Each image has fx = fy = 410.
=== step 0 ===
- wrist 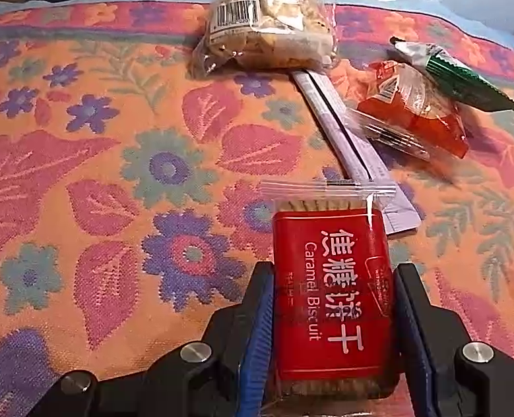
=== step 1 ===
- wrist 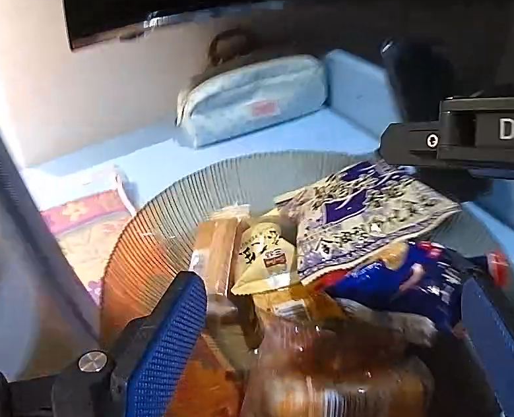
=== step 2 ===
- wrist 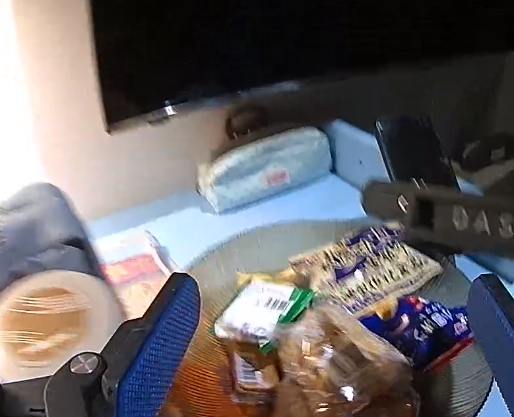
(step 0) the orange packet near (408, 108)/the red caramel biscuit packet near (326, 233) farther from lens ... the orange packet
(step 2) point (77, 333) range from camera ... 13.8 cm
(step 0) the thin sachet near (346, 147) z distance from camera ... 20.6 cm
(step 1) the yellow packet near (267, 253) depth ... 28.7 cm
